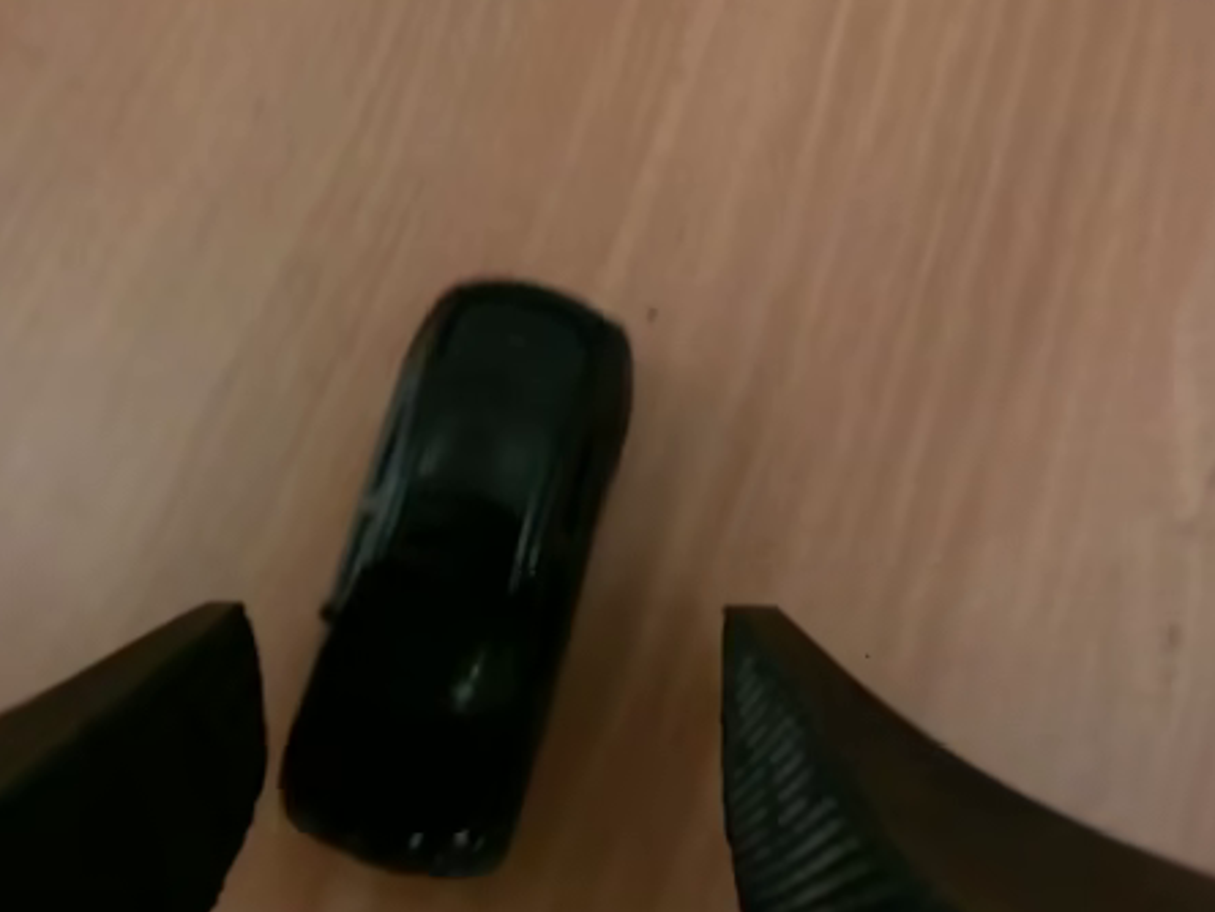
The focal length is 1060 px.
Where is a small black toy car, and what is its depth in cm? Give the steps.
Location: (462, 572)
Edge pixels: (379, 867), (539, 288)
Size in the image = √((539 − 379)² + (867 − 288)²) = 601 px
Real size ≈ 6.8 cm
Depth = focal length × real size / size in the image = 1060 × 6.8 / 601 = 12.0 cm
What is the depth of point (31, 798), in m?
0.073
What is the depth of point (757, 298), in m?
0.146
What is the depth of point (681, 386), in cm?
14.3
